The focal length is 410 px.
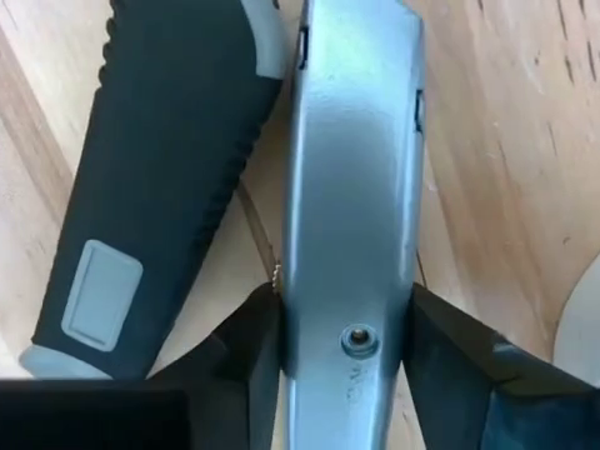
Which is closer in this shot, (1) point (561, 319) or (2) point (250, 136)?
(2) point (250, 136)

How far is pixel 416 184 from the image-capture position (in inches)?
3.22

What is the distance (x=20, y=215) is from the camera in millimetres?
103

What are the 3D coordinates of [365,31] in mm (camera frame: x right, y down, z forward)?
(13, -37, 77)

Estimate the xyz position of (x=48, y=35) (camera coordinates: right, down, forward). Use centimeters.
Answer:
(-5.8, -4.4, 9.1)

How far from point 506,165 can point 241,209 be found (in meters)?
0.062

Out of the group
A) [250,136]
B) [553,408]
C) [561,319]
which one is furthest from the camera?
[561,319]

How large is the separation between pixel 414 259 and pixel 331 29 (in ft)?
0.163

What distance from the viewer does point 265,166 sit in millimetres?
98

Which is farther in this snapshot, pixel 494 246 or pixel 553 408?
pixel 494 246

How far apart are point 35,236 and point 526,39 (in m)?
0.126

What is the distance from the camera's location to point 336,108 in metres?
0.079

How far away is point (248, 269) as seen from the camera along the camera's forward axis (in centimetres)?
10.4

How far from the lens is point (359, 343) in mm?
86

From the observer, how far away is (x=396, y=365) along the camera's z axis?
89mm

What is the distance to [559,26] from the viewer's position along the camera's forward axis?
8.1 centimetres

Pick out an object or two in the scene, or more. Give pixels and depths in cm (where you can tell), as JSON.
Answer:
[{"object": "silver utility knife", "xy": [348, 175], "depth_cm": 8.1}, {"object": "dark-handled knife", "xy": [158, 175]}]
